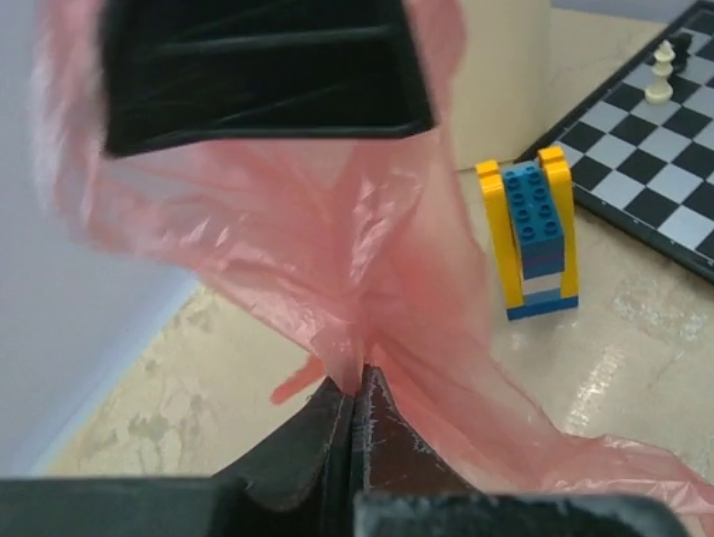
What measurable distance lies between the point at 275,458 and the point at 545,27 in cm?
49.8

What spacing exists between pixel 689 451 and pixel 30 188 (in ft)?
1.961

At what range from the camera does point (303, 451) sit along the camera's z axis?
0.282 feet

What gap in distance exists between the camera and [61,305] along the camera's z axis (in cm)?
57.0

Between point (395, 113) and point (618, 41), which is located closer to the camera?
point (395, 113)

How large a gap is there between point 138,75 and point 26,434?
0.599 m

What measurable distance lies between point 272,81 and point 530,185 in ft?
1.076

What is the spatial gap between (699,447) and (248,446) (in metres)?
0.382

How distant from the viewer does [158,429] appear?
55.6cm

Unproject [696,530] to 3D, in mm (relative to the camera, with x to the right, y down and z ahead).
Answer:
(239, 185, 364)

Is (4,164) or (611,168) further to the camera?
(611,168)

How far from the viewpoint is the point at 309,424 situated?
9.8 cm

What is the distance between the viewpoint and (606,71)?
24.80 inches

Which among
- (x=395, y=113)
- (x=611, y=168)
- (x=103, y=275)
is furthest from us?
(x=103, y=275)

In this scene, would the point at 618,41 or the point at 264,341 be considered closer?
the point at 264,341

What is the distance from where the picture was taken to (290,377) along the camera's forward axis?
1.738ft

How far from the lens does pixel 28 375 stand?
0.569 meters

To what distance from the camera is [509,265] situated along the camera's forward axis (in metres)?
0.448

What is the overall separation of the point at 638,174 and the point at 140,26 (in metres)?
0.520

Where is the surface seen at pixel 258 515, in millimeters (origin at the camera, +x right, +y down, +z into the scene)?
(-7, 19, 41)

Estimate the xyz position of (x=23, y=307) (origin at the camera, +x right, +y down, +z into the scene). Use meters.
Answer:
(-0.321, 0.038, 0.542)

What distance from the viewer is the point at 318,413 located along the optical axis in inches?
4.09

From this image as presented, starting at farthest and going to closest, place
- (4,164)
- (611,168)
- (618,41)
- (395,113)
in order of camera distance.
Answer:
(618,41), (611,168), (4,164), (395,113)
